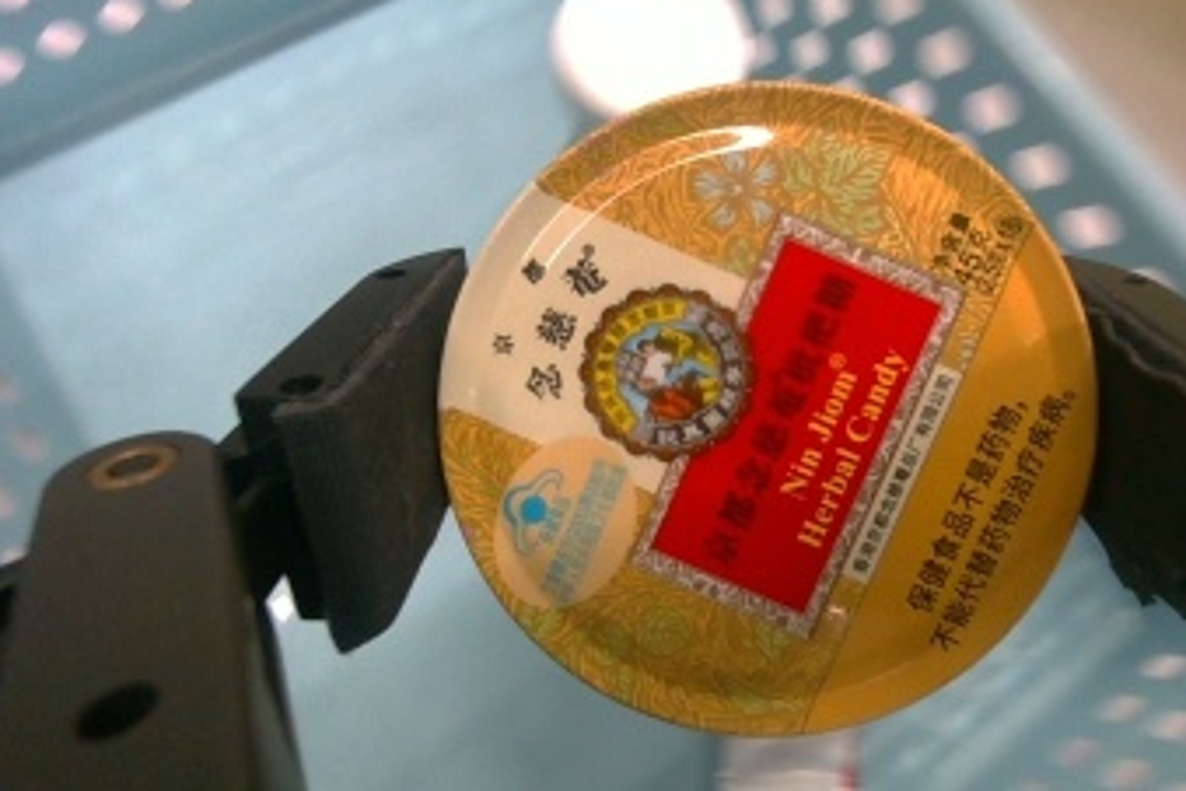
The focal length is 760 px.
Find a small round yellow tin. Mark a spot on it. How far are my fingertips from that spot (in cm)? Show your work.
Where the fingertips would meet: pixel (733, 338), depth ≈ 10.8 cm
Small round yellow tin: pixel (767, 383), depth ≈ 7.0 cm
Forward = object depth - fingertip depth = 7.0 - 10.8 = -3.8 cm
Right of the fingertips ≈ 0.2 cm
Down from the fingertips ≈ 0.6 cm
Distance = √(forward² + right² + down²) = √((-3.8)² + 0.2² + 0.6²) = 3.9 cm
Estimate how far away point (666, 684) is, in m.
0.073
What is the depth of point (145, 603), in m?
0.048
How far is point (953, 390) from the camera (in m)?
0.070
